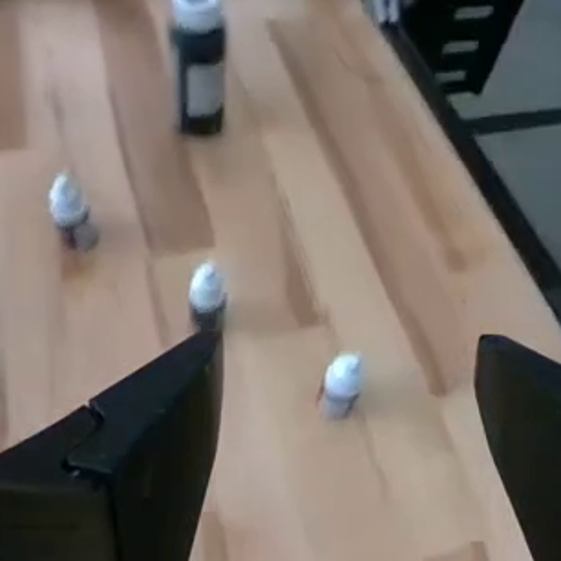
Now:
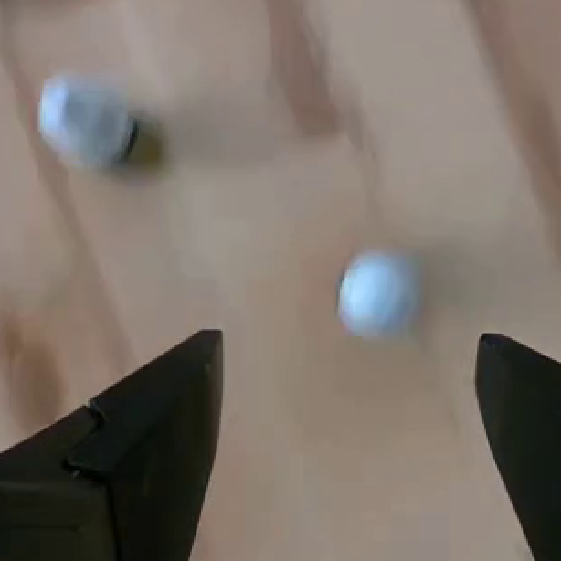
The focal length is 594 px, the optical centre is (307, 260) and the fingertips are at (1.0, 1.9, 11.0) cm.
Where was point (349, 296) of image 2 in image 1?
[330, 380]
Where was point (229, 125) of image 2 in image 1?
[262, 314]
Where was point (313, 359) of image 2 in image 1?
[303, 441]
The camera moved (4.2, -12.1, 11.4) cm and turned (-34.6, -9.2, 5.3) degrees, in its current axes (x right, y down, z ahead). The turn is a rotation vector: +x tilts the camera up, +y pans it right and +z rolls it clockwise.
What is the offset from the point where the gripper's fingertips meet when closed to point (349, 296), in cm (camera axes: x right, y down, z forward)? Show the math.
Match in image 1: (330, 380)
Lens distortion: small
Without the rotation = (330, 380) rotated by (34.6, 9.2, -5.3) degrees = (429, -4)
Shift in y = -4 - 296 = -300 px
Pixels from centre = -4 - 260 = -264 px
Depth = (focal length * move down - pixels from centre * move ahead) / shift = (594 * (-12.1) - (-264) * 11.4) / (-300) = (-7187.4 - (-3009.6)) / (-300) = -4177.8 / (-300) = 13.9 cm
Right of the camera = (x - centre x) * depth / focal length = (349 - 307) * 13.9 / 594 = 1.0 cm
Down from the camera = (y - centre y) * depth / focal length = (296 - 260) * 13.9 / 594 = 0.8 cm
Offset = (right, down, depth) - fingertips = (1.0, 0.8, 13.9) - (1.0, 1.9, 11.0) = (0.0, -1.1, 2.9) cm
Between the fingers? no
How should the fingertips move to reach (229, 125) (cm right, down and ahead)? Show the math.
Match in image 1: (262, 314)
Lens distortion: small
Without the rotation = (262, 314) rotated by (34.6, 9.2, -5.3) degrees = (348, -75)
Shift in y = -75 - 125 = -200 px
Pixels from centre = -75 - 260 = -335 px
Depth = (focal length * move down - pixels from centre * move ahead) / shift = (594 * (-12.1) - (-335) * 11.4) / (-200) = (-7187.4 - (-3819)) / (-200) = -3368.4 / (-200) = 16.8 cm
Right of the camera = (x - centre x) * depth / focal length = (229 - 307) * 16.8 / 594 = -2.2 cm
Down from the camera = (y - centre y) * depth / focal length = (125 - 260) * 16.8 / 594 = -3.8 cm
Offset = (right, down, depth) - fingertips = (-2.2, -3.8, 16.8) - (1.0, 1.9, 11.0) = (-3.2, -5.7, 5.8) cm
Between the fingers? no
